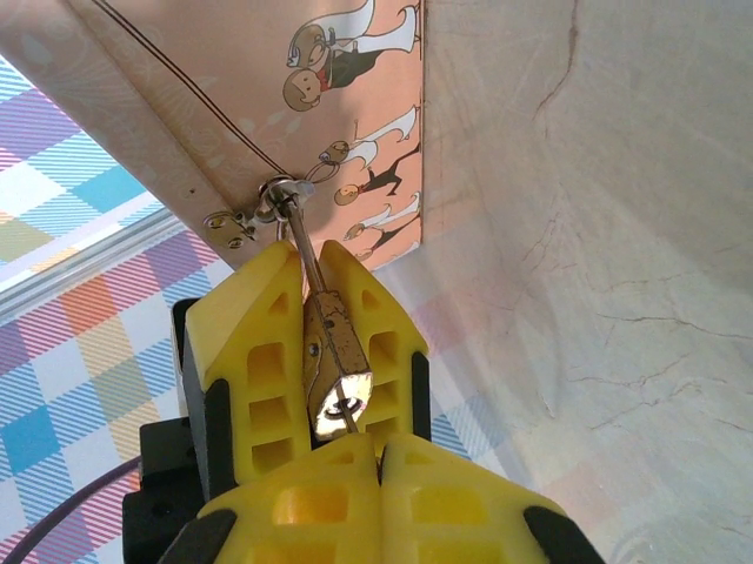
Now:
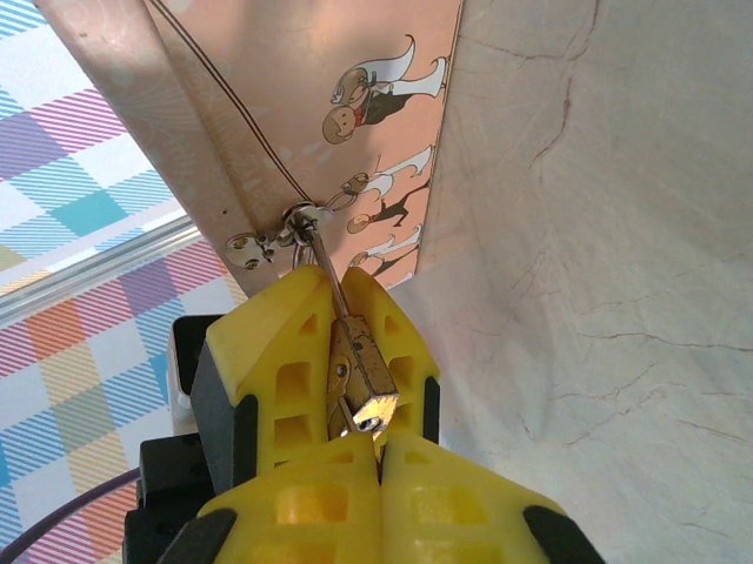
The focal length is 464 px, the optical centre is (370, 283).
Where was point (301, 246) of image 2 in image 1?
[282, 222]
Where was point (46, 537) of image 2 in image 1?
[97, 499]
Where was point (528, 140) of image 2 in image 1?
[530, 85]
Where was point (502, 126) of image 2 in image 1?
[500, 69]
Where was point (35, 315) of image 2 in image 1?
[69, 291]
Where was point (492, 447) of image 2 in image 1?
[514, 420]
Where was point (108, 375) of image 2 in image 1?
[142, 347]
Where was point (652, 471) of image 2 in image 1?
[685, 468]
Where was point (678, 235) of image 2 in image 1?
[719, 200]
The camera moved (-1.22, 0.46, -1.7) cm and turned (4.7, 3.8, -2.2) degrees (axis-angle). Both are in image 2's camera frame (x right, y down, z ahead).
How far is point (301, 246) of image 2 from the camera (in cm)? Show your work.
Same point in image 1: (282, 222)
Lens distortion: small
Corrected for the turn = (282, 222) rotated by (-4.7, -3.8, 2.2) degrees = (252, 256)
Disparity in x = 252 - 301 = -49 px
Pixels from centre = 252 - 370 = -118 px
Depth = (focal length × move right - pixels from centre × move ahead) / disparity = (464 × (-1.22) - (-118) × (-1.7)) / (-49) = (-566.08 - 200.6) / (-49) = -766.68 / (-49) = 15.6 cm
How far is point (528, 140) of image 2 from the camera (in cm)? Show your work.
Same point in image 1: (530, 85)
Lens distortion: small
Corrected for the turn = (530, 85) rotated by (-4.7, -3.8, 2.2) degrees = (498, 137)
Disparity in x = 498 - 528 = -30 px
Pixels from centre = 498 - 370 = 128 px
Depth = (focal length × move right - pixels from centre × move ahead) / disparity = (464 × (-1.22) - 128 × (-1.7)) / (-30) = (-566.08 - (-217.6)) / (-30) = -348.48 / (-30) = 11.6 cm
